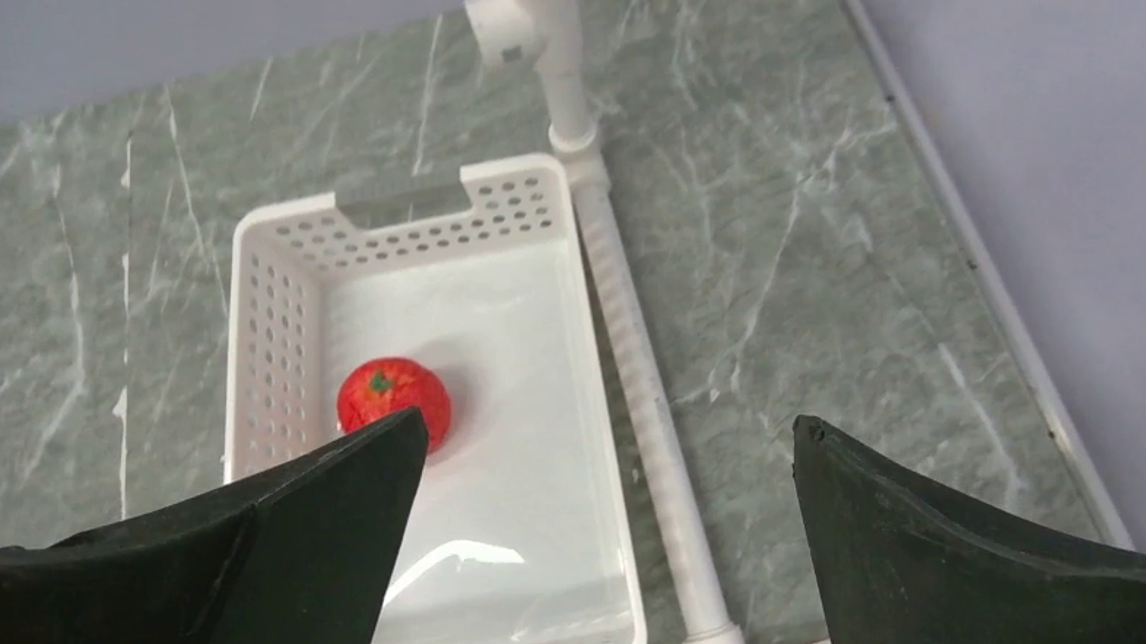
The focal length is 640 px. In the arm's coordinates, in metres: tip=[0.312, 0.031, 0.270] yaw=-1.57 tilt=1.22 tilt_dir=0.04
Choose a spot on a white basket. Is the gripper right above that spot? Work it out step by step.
White basket: at (450, 291)
Spot straight below the gripper: (657, 518)
Error right in the image ≈ -0.147 m
Error up in the image ≈ 0.159 m
Image right, in the arm's axes = (cos(yaw), sin(yaw)) = (cos(-1.57), sin(-1.57)) = (0.001, -1.000)
Image up, in the arm's axes = (-sin(yaw), cos(yaw)) = (1.000, 0.001)
Move = error right × image right + error up × image up = -0.147 × (0.001, -1.000) + 0.159 × (1.000, 0.001) = (0.159, 0.147) m
Target = tip + move = (0.312, 0.031) + (0.159, 0.147) = (0.471, 0.178) m
Length of the move = √(0.159² + 0.147²) = 0.217 m
Lined up (within 0.02 m)? 0.217 ≥ 0.02, so no
